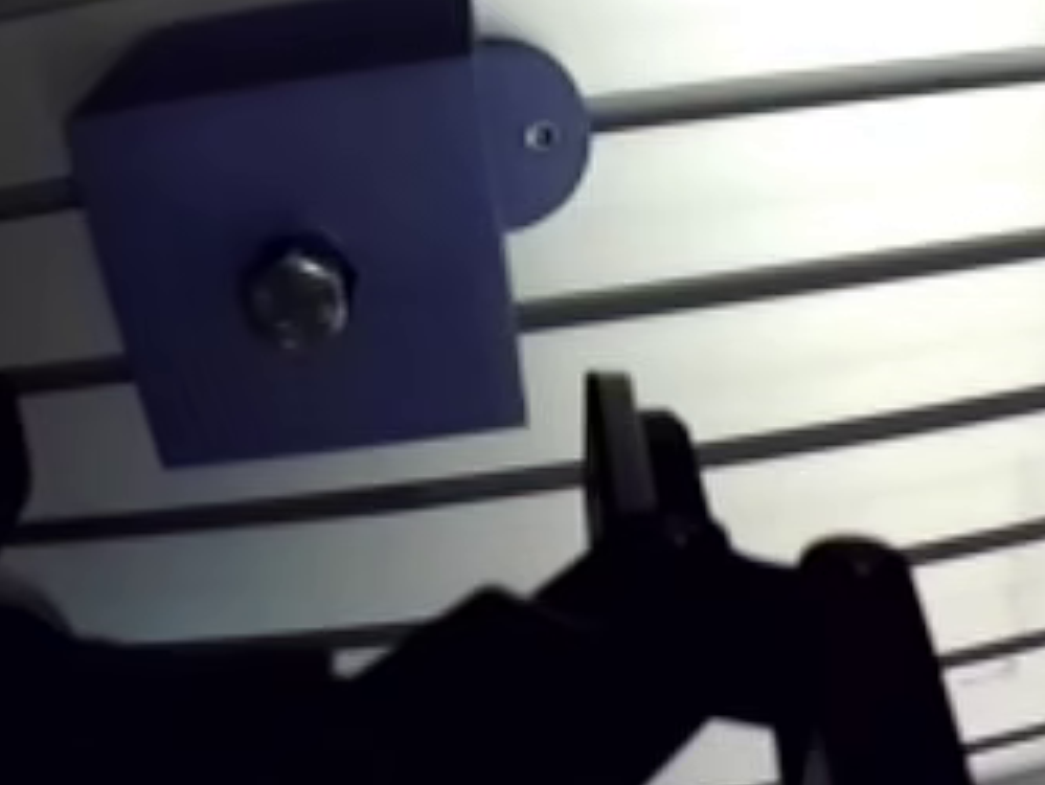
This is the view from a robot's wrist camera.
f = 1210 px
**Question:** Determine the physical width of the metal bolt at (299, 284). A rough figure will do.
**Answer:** Roughly 2 cm

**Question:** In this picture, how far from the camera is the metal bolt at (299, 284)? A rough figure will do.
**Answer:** Roughly 21 cm

